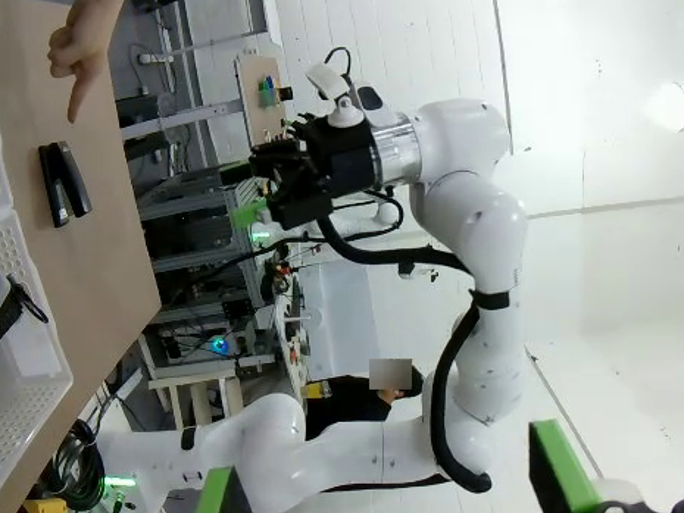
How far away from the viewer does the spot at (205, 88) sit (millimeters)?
Approx. 3767 mm
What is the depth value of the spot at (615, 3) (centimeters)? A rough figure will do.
Approx. 350 cm
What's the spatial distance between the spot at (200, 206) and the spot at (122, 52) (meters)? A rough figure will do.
Approx. 1.35 m
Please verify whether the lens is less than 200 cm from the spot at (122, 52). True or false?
False
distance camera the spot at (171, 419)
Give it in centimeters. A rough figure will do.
Approx. 290 cm
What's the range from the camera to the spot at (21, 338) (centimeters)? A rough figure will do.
Approx. 54 cm
